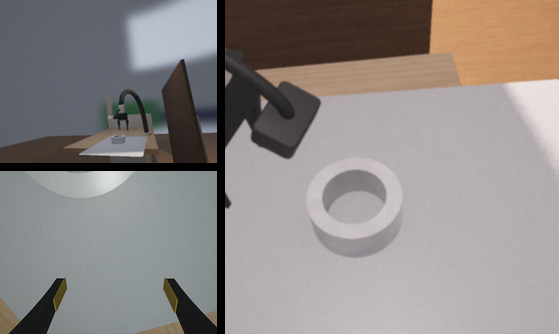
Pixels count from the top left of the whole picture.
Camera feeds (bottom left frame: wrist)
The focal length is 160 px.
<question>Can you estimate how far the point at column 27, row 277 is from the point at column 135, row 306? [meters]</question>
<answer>Around 0.162 meters.</answer>
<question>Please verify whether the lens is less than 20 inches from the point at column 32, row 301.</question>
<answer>Yes.</answer>
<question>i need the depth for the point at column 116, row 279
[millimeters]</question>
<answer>The point at column 116, row 279 sits about 215 millimeters away.</answer>
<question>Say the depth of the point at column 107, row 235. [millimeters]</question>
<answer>The point at column 107, row 235 sits about 191 millimeters away.</answer>
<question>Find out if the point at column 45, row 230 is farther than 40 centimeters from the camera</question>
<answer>No.</answer>
